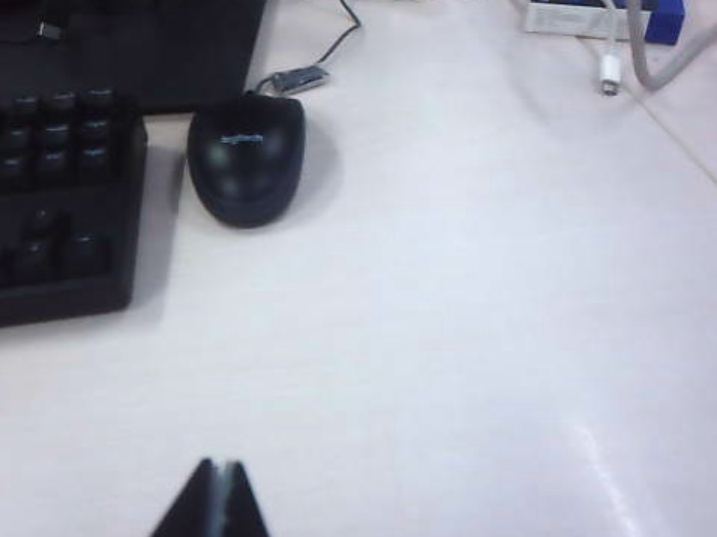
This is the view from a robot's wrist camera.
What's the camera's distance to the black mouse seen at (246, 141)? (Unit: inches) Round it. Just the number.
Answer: 13
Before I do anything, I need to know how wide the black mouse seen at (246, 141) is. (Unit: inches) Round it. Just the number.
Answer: 2
